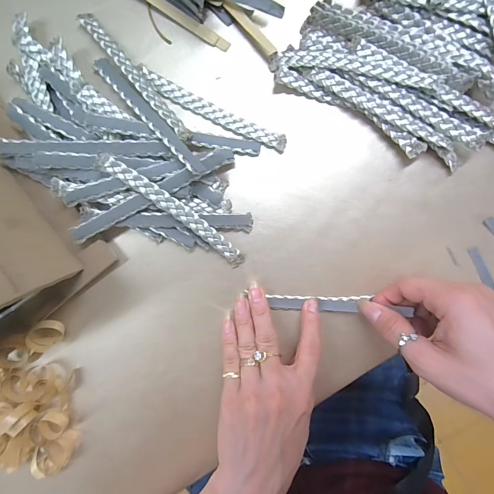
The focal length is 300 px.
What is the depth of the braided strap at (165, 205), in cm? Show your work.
Edges: (101, 155), (243, 261)
Physical span ≈ 14.3 cm
Apparent span = √((243 − 101)² + (261 − 155)²) = 177 px
Distance = focal length × physical span ÷ apparent span = 300 × 14.3 ÷ 177 = 24.2 cm
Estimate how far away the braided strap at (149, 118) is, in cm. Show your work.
Edges: (96, 60), (202, 171)
Physical span ≈ 12.2 cm
Apparent span = √((202 − 96)² + (171 − 60)²) = 153 px
Distance = focal length × physical span ÷ apparent span = 300 × 12.2 ÷ 153 = 23.9 cm
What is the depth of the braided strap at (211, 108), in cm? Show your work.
Edges: (143, 75), (286, 146)
Physical span ≈ 13.3 cm
Apparent span = √((286 − 143)² + (146 − 75)²) = 160 px
Distance = focal length × physical span ÷ apparent span = 300 × 13.3 ÷ 160 = 24.9 cm
